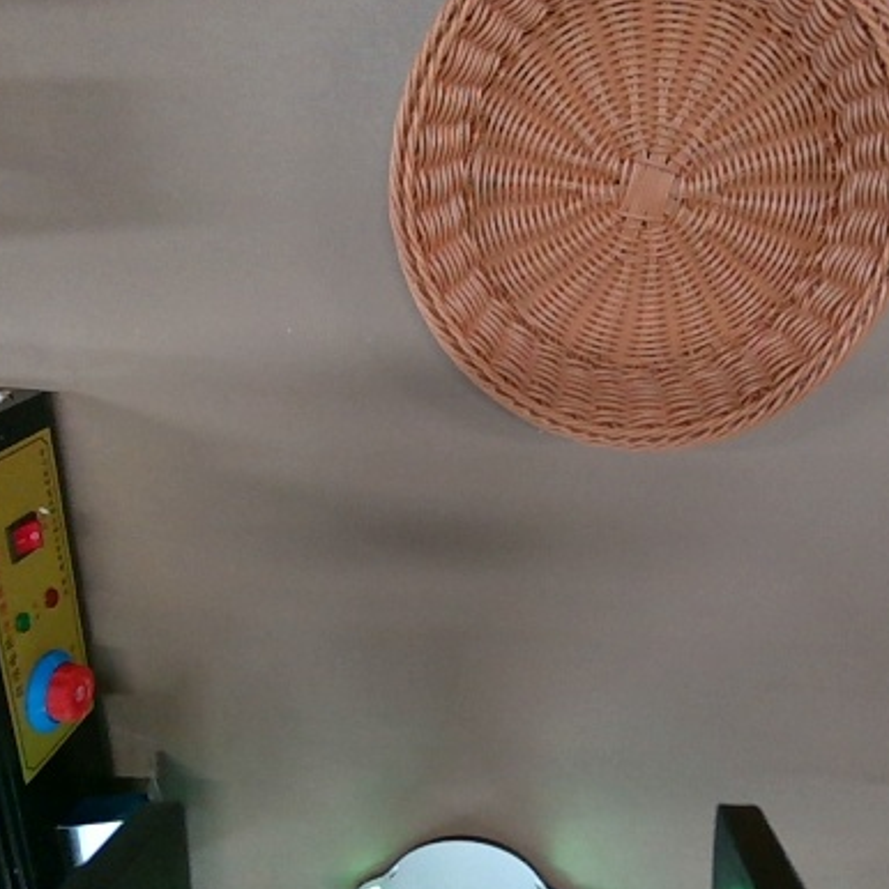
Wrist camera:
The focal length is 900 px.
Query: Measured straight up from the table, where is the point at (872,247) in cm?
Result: Its height is 4.6 centimetres.
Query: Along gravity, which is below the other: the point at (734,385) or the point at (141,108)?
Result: It's the point at (141,108).
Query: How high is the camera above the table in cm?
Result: It's 58.2 centimetres up.
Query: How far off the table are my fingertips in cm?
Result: The tips are 45.4 centimetres up.
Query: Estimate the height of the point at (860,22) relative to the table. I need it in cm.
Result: It's 5.4 centimetres up.
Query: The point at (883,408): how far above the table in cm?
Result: Its height is 0.0 centimetres.
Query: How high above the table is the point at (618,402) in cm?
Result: It's 3.3 centimetres up.
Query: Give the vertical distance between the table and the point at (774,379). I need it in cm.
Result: It's 4.4 centimetres up.
